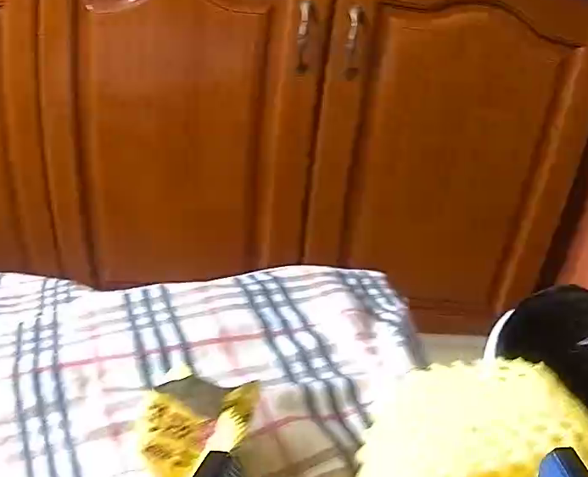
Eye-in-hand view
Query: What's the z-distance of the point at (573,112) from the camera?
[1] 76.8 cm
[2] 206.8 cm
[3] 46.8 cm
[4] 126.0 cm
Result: [1] 76.8 cm
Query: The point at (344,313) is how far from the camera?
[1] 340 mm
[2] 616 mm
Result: [1] 340 mm
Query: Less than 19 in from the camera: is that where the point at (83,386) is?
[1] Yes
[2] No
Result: [1] Yes
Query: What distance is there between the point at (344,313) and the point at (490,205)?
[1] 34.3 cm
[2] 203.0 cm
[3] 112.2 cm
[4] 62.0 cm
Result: [4] 62.0 cm
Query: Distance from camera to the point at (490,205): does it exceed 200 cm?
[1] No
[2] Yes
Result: [1] No
